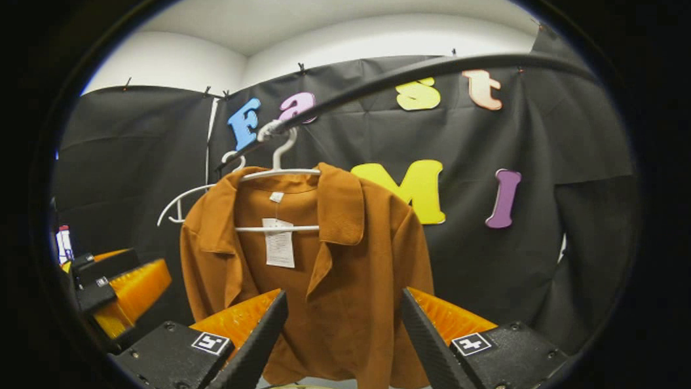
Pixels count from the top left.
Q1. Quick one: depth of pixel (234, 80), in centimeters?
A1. 154.8

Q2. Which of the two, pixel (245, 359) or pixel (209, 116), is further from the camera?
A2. pixel (209, 116)

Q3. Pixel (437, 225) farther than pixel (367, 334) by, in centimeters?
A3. 51.5

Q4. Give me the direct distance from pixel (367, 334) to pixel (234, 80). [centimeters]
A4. 230.7

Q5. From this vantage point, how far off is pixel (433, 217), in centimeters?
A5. 81.0

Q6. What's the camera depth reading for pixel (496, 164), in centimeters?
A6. 70.0

